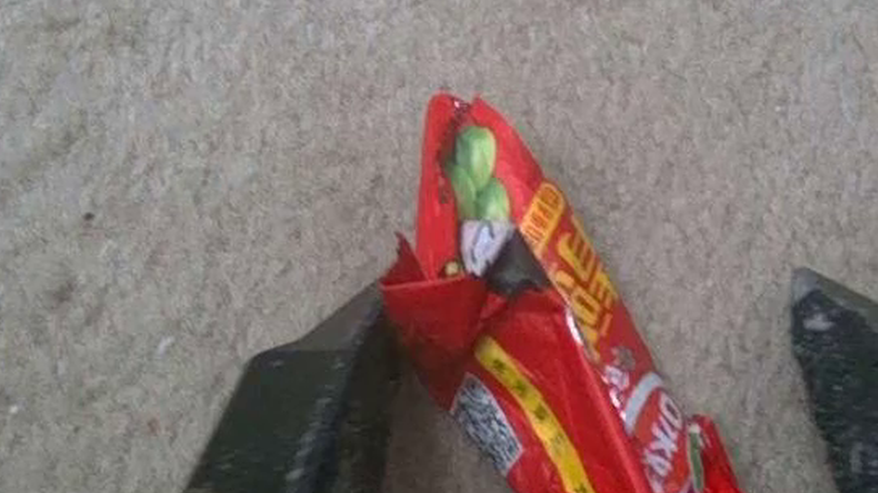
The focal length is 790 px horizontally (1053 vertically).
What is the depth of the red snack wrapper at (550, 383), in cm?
12.0
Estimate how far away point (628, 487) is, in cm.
11.4
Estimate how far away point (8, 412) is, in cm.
13.2
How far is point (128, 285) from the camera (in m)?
0.140
